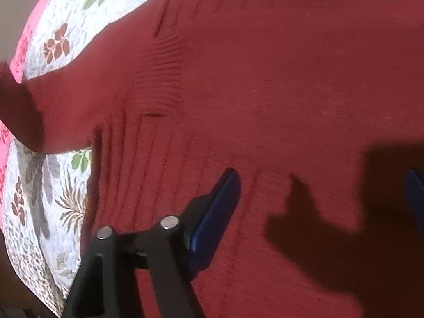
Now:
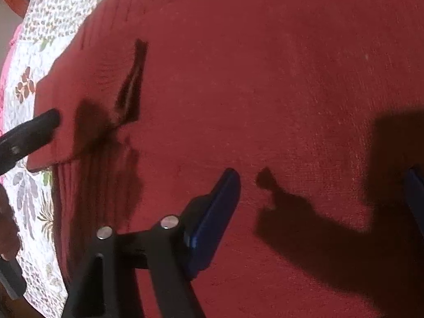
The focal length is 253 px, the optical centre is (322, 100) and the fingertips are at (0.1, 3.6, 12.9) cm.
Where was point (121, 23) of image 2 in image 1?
[234, 9]
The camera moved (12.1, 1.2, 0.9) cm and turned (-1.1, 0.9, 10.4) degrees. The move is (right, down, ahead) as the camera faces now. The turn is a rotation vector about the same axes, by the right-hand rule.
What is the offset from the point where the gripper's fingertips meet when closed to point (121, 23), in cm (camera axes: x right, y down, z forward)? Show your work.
In image 1: (234, 9)
Lens distortion: too large to triangulate
Estimated depth ~ 20.0 cm
Right of the camera ~ -22.0 cm
Down from the camera ~ -8.4 cm
From the fingertips = (right, down, depth) - fingertips = (-22.0, -8.4, 20.0) - (0.1, 3.6, 12.9) = (-22.1, -12.0, 7.1) cm
Would the fingertips close on that exact spot? no
